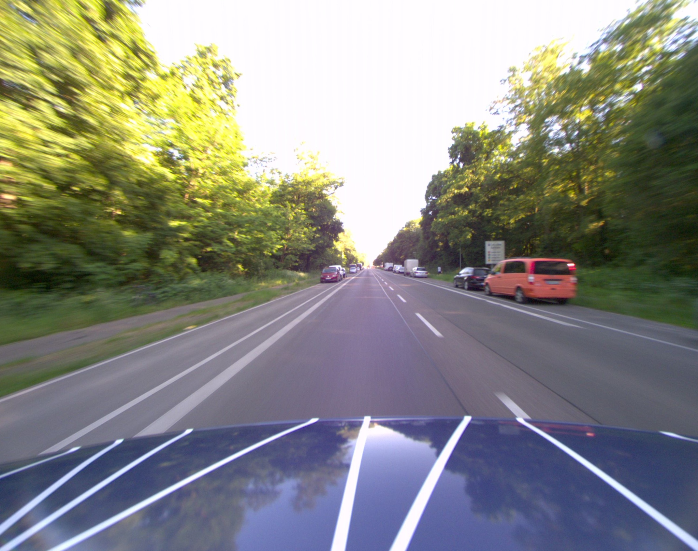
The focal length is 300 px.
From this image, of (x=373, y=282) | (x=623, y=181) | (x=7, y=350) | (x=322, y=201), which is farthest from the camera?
(x=322, y=201)

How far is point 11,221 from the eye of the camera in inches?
485

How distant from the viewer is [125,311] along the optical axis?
11.4 meters

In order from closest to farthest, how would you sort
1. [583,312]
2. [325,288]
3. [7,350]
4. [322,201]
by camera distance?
[7,350], [583,312], [325,288], [322,201]

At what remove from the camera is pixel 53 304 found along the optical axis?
10.7 metres

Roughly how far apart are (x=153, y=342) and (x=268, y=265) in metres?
26.6

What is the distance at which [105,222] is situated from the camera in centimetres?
1341

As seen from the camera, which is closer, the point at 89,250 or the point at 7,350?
the point at 7,350

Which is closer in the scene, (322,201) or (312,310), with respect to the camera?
(312,310)

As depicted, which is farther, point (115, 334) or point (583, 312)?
point (583, 312)

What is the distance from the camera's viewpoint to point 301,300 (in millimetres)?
15632

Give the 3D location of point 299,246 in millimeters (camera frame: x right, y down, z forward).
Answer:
(-6255, -3893, 39469)

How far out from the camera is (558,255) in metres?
25.8

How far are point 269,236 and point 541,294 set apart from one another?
63.0ft

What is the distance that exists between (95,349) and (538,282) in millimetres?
13571

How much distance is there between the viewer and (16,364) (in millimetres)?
6259

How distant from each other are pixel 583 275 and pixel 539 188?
13.8 m

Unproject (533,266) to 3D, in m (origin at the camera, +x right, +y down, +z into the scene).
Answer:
(7.10, -0.34, 10.86)

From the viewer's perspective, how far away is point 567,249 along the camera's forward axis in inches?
1163

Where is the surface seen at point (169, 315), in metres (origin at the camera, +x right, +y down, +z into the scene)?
(-7.19, 1.59, 12.57)

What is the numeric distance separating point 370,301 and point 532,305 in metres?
6.80

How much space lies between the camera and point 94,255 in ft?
40.9

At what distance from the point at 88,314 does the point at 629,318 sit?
1740cm
